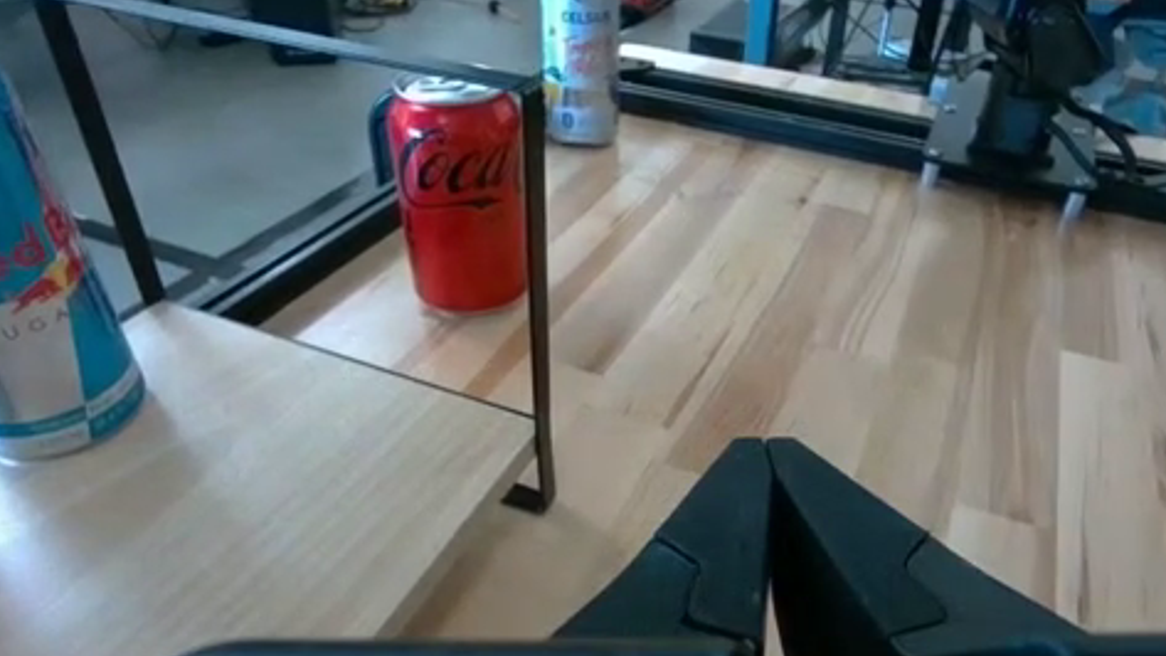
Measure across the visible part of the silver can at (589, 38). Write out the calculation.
Real span ≈ 5.3 cm
Opposite edges: (543, 38), (617, 38)
Apparent span = 617 - 543 = 74 px
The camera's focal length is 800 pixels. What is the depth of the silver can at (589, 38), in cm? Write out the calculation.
Distance from the camera = focal length · real span / apparent span = 800 · 5.3 / 74 = 57.3 cm
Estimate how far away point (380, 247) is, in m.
0.50
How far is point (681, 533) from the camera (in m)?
0.07
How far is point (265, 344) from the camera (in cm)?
34.1
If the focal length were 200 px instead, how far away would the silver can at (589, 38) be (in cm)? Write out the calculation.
Distance from the camera = focal length · real span / apparent span = 200 · 5.3 / 74 = 14.3 cm
